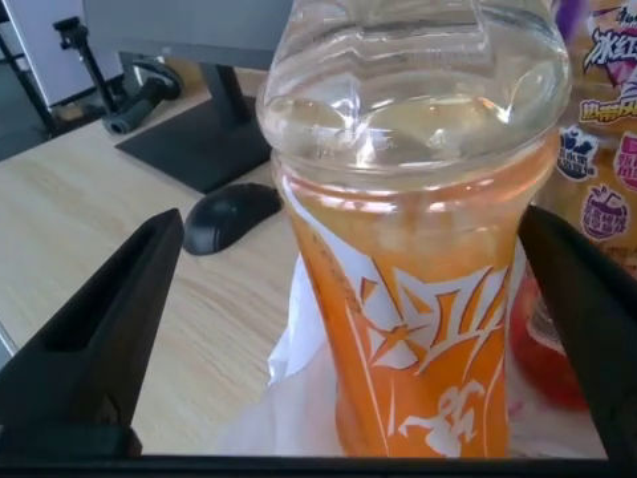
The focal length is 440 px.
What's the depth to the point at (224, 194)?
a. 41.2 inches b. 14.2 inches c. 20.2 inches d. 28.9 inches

b

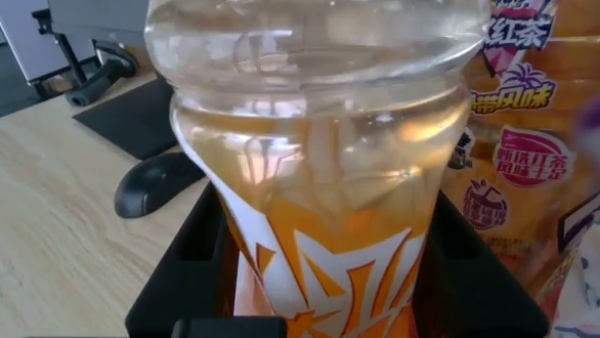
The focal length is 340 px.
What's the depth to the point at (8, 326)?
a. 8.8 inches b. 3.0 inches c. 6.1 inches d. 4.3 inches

a

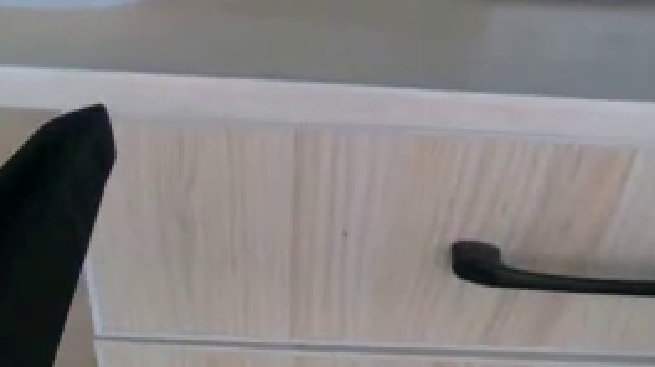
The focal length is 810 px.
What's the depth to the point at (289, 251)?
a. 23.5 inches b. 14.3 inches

b

